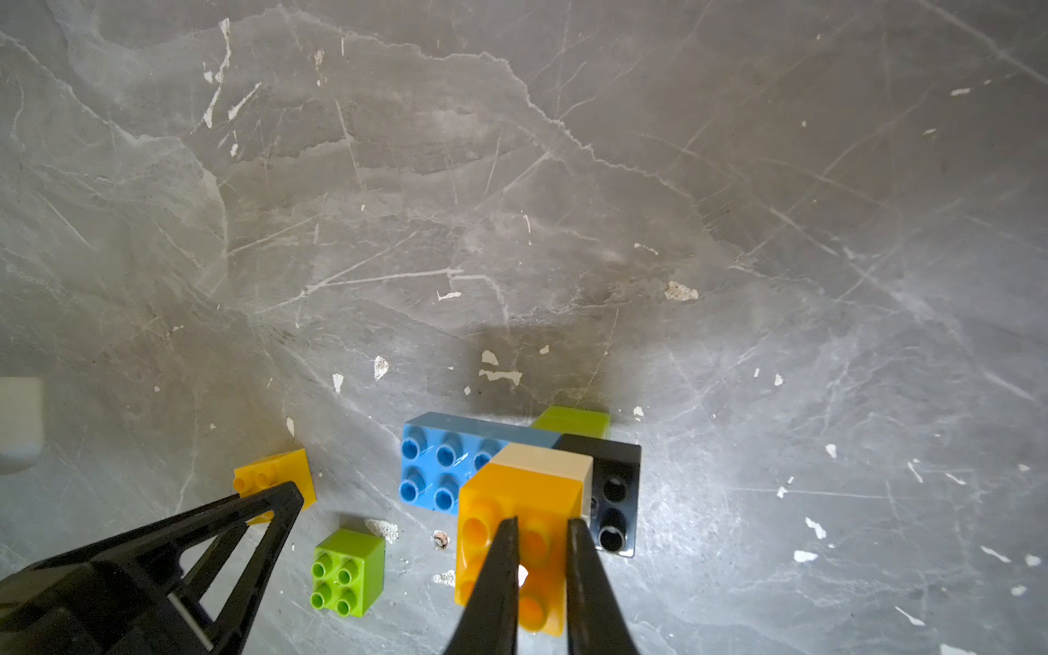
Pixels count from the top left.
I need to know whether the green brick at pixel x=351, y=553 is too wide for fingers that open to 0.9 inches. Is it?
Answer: Yes.
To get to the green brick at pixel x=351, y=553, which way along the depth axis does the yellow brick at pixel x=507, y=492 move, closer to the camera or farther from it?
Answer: farther
